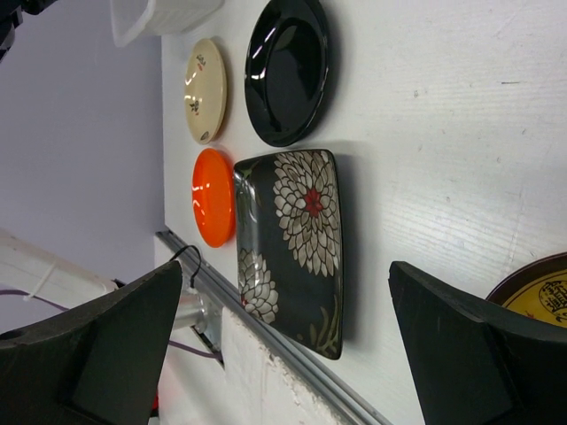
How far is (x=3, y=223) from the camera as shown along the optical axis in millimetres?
681

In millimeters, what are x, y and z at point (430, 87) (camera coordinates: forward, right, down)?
(238, 98, -88)

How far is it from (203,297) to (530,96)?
55.2 centimetres

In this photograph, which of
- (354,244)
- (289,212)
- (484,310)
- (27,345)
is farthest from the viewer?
(289,212)

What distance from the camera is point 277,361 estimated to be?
1.410 ft

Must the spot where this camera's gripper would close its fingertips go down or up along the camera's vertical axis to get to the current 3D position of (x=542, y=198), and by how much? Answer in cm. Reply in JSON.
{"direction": "up", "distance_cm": 3.2}

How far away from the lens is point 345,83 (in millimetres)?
302

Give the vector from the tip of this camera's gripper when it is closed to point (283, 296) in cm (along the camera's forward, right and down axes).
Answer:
(24.9, -0.3, 6.9)

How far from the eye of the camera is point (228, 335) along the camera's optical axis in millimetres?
545

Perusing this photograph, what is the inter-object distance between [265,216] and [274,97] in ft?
0.444

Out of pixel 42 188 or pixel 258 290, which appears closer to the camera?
pixel 258 290

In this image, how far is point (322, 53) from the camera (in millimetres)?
303

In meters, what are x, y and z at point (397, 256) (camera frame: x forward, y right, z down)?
(0.274, 0.086, 0.033)

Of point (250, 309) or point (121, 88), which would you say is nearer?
point (250, 309)

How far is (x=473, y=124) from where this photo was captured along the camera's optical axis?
0.709ft

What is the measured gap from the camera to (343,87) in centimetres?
30.5

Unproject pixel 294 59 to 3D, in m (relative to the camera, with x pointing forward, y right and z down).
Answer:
(0.349, 0.007, -0.156)

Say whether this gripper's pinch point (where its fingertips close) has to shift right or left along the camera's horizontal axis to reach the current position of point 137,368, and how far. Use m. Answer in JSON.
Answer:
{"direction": "left", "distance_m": 0.044}

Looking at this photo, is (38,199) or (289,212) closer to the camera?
(289,212)

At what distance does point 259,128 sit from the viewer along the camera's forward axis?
0.396 meters

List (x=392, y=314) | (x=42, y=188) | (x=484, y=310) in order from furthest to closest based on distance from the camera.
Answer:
(x=42, y=188) > (x=392, y=314) > (x=484, y=310)

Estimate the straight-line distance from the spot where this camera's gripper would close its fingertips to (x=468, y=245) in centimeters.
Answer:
14.3

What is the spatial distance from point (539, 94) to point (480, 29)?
0.181 feet

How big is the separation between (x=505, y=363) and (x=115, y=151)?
2.705 ft

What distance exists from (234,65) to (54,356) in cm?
45.8

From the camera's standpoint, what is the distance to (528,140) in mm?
192

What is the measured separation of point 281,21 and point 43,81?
556 mm
